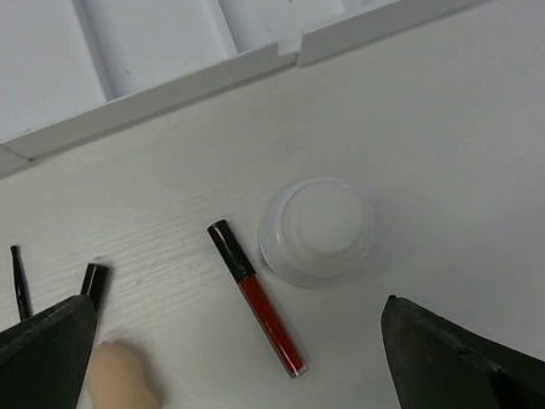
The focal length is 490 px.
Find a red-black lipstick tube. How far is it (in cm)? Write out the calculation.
Pixel: (221, 235)
Endpoints: (216, 224), (300, 375)
Size in pixels = sqrt((300 - 216)^2 + (375 - 224)^2) = 173 px
Actual size: about 10.3 cm
Depth = focal length * actual size / size in pixels = 490 * 10.3 / 173 = 29.2 cm
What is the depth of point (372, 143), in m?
0.301
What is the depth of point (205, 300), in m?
0.298
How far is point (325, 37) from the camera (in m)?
0.281
